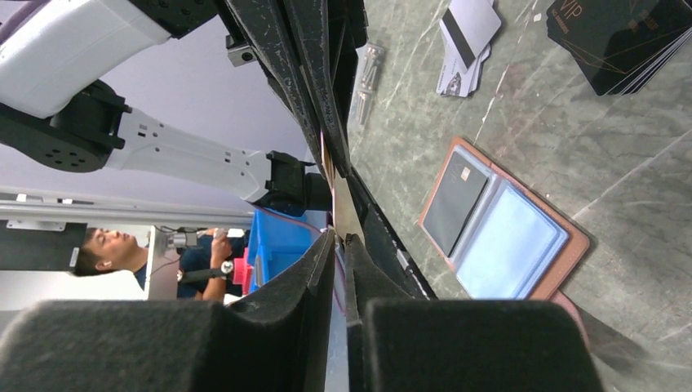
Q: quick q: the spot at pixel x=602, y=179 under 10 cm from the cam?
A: No
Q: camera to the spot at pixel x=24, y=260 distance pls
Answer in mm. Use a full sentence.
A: In camera coordinates, the spot at pixel x=24, y=260 has a depth of 881 mm.
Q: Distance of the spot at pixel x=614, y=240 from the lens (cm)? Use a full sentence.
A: The camera sees the spot at pixel x=614, y=240 at a depth of 20.2 cm.
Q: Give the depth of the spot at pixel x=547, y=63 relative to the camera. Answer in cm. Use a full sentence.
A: The spot at pixel x=547, y=63 has a depth from the camera of 25.4 cm.
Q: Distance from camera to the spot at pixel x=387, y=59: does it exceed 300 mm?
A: Yes
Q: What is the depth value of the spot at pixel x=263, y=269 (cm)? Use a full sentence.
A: The camera is separated from the spot at pixel x=263, y=269 by 65.0 cm.
